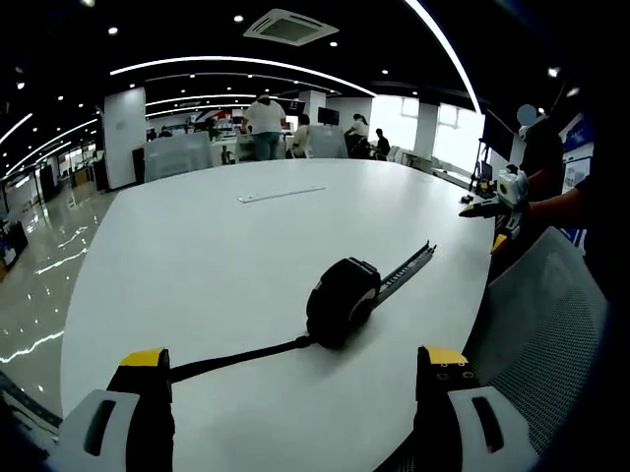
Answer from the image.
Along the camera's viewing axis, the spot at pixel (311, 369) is 18.8cm out.
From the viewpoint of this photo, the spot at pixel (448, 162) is 407.2cm away.
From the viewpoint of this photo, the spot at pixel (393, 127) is 501.2cm away.
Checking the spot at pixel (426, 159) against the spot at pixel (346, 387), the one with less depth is the spot at pixel (346, 387).
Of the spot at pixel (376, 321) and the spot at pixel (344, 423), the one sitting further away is the spot at pixel (376, 321).
